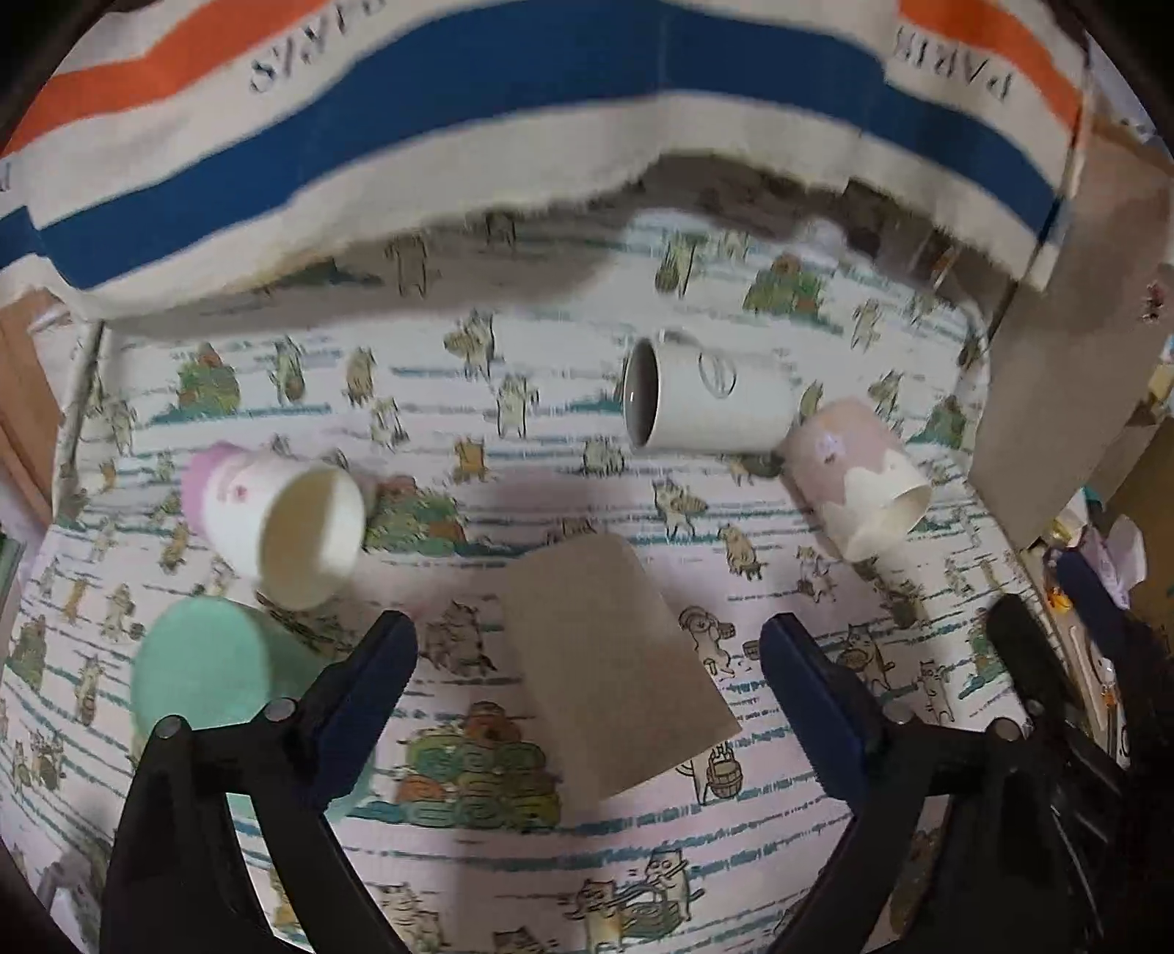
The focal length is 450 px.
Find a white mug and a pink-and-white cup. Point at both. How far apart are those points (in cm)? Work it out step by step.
White mug: at (704, 396), depth ≈ 28.3 cm
Pink-and-white cup: at (855, 478), depth ≈ 24.8 cm
Difference across the image ≈ 10.7 cm
Depth difference = 28.3 − 24.8 = 3.5 cm
Total distance = √(difference across the image² + depth difference²) = √(10.7² + 3.5²) = 11.3 cm
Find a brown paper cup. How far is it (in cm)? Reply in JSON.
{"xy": [608, 660], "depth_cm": 15.5}
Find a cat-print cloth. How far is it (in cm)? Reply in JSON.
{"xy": [513, 865], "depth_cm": 14.5}
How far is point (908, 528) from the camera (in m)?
0.274
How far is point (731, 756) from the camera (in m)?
0.190
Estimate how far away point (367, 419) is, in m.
0.315
